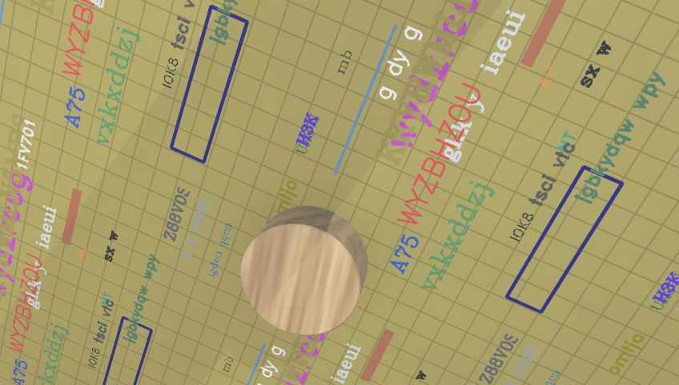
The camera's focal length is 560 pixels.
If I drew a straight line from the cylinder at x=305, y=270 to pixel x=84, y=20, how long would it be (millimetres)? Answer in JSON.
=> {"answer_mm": 132}
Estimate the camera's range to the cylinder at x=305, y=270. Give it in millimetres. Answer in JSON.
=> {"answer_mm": 217}
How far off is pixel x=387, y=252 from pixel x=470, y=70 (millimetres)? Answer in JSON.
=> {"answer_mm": 79}
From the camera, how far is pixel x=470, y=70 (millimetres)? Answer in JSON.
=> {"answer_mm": 203}
